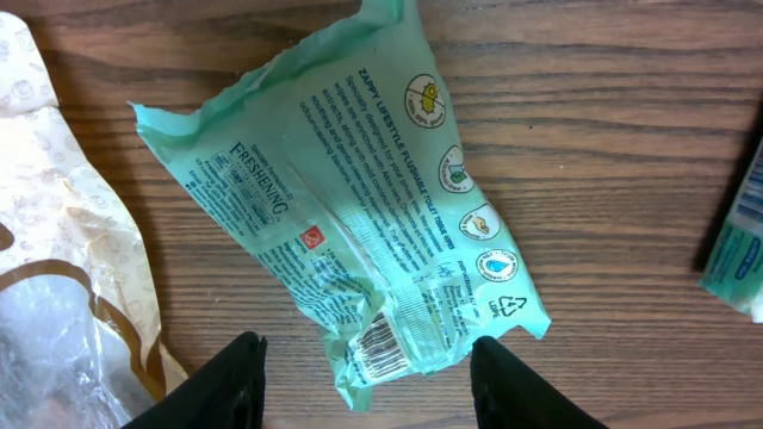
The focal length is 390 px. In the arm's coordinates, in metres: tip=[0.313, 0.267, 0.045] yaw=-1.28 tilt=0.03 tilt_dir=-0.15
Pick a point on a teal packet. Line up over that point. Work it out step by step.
Teal packet: at (732, 279)
Going straight down, the gripper lands at: (376, 253)
Offset right in the image: about 0.116 m
Offset up in the image: about 0.001 m
Image right, in the arm's axes = (cos(yaw), sin(yaw)) = (cos(-1.28), sin(-1.28)) = (0.287, -0.958)
Image up, in the arm's axes = (-sin(yaw), cos(yaw)) = (0.958, 0.287)
Move = offset right * image right + offset up * image up = 0.116 * (0.287, -0.958) + 0.001 * (0.958, 0.287) = (0.034, -0.111) m
New position = tip + move = (0.313, 0.267) + (0.034, -0.111) = (0.347, 0.156) m
Distance to move = sqrt(0.034^2 + (-0.111)^2) = 0.116 m
Lined up to begin with (within 0.02 m)? 0.116 >= 0.02, so no
